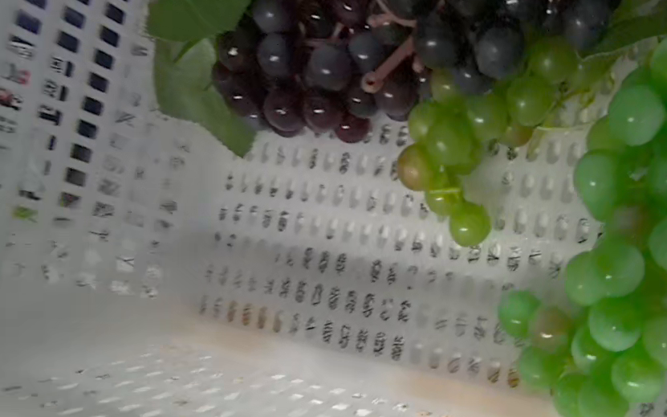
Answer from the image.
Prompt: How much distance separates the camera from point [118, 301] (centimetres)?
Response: Around 29.4 cm.

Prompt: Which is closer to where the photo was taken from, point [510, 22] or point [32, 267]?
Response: It looks like point [510, 22] is nearer.

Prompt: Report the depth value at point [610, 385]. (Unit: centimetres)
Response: Maybe 16.7 cm.

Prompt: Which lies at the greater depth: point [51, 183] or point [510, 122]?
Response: point [51, 183]

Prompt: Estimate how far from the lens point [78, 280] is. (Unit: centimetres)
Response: Looks like 28.6 cm.

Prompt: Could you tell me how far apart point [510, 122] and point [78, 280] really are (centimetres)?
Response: 20.7 cm or so.

